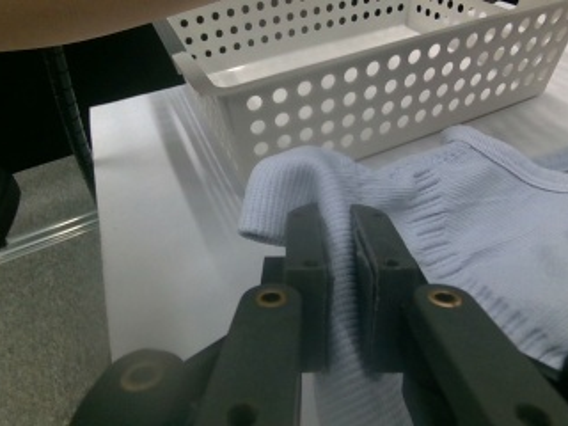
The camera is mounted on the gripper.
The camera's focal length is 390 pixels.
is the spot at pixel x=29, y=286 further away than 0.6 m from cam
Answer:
yes
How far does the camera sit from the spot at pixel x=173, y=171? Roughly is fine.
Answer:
The camera is 0.29 m from the spot at pixel x=173, y=171.
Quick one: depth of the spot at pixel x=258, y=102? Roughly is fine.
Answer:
I'd estimate 0.21 m.
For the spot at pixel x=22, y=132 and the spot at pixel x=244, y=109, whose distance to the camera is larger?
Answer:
The spot at pixel x=22, y=132 is farther.
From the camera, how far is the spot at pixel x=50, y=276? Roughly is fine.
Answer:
About 1.18 m from the camera.
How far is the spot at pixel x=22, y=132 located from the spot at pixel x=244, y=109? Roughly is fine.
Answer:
Roughly 1.35 m.
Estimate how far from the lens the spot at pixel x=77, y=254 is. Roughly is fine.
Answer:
That's 1.22 m.
